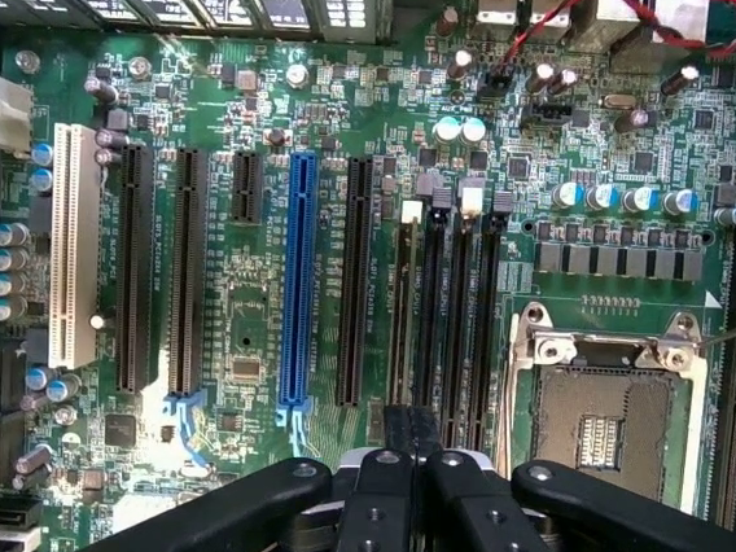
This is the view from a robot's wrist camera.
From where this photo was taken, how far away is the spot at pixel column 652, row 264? 18.3 cm.
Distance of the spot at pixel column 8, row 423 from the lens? 18.1 cm.
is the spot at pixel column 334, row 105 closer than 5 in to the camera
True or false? False.
